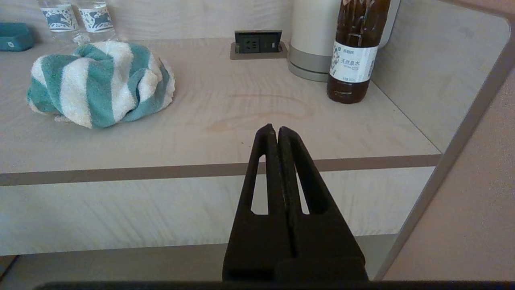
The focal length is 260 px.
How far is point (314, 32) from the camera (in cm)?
42.6
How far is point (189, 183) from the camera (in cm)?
31.1
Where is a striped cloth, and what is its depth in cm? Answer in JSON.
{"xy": [101, 87], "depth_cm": 33.4}
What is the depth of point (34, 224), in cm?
33.9
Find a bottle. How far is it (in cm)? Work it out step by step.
Position in the image: (363, 13)
Endpoints: (334, 45), (376, 53)
Size in the image = √((376 - 334)² + (53 - 45)²) = 43 px
Physical size ≈ 5.8 cm
Depth = focal length · physical size / size in the image = 260 · 5.8 / 43 = 35.1 cm
